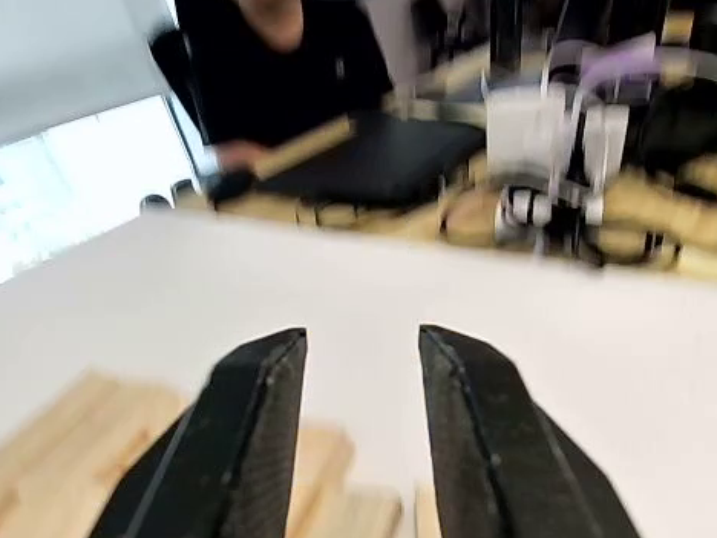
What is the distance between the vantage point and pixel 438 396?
81mm

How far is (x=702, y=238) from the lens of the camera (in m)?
0.454

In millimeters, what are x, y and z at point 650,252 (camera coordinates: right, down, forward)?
(278, -15, 446)

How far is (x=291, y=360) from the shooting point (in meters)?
0.084

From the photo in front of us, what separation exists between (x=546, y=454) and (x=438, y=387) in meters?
0.025

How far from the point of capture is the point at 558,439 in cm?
6.0

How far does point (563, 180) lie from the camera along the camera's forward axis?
1.585 ft

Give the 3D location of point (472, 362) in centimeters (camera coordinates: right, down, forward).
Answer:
(1.8, 1.5, 7.2)

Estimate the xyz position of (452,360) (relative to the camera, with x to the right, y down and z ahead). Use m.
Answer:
(0.015, 0.015, 0.075)

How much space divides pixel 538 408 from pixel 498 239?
46.8 cm

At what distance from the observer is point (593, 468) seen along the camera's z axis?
0.058m

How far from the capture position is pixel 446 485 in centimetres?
7.2

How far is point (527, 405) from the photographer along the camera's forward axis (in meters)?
0.064

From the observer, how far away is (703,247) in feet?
1.457
